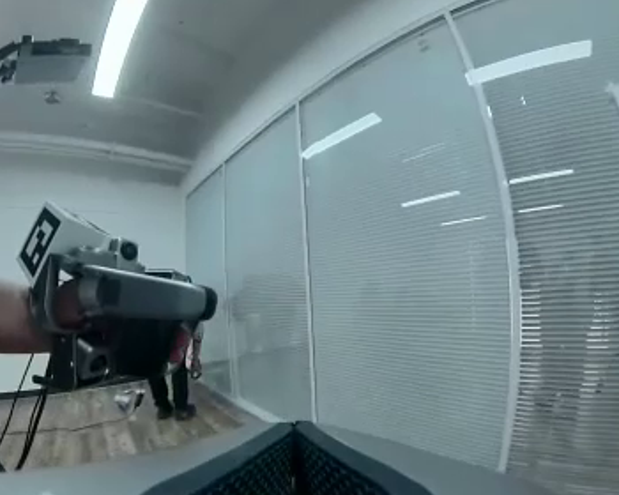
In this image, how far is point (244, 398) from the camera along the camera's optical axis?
6.480ft

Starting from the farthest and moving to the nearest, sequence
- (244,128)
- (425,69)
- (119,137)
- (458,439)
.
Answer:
(119,137) → (244,128) → (425,69) → (458,439)

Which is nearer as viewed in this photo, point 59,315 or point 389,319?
point 59,315

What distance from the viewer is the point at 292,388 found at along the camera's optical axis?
1578mm

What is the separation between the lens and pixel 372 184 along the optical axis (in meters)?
1.296

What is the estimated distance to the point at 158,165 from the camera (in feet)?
9.468

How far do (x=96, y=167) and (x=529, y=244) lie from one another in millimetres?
3817

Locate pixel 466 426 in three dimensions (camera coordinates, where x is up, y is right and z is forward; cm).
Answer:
(-69.5, 64.8, 84.7)

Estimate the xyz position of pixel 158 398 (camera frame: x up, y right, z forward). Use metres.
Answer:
(-1.191, -1.239, 1.771)

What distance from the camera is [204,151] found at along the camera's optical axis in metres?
2.751

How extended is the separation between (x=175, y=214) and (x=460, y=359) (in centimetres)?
321.7

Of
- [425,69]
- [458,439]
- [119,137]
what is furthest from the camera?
[119,137]

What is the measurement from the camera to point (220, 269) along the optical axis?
7.688ft

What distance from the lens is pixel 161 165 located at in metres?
2.890

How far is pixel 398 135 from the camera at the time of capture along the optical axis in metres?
1.213

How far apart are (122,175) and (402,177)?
10.204 ft

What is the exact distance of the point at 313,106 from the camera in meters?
1.622

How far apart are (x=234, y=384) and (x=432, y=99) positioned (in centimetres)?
242.8

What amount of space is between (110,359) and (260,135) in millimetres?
2072

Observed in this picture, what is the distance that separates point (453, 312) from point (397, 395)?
0.469m

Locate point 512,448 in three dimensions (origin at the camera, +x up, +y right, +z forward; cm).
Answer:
(-72.0, 79.1, 70.5)

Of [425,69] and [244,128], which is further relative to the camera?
[244,128]

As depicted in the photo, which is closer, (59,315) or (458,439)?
(59,315)
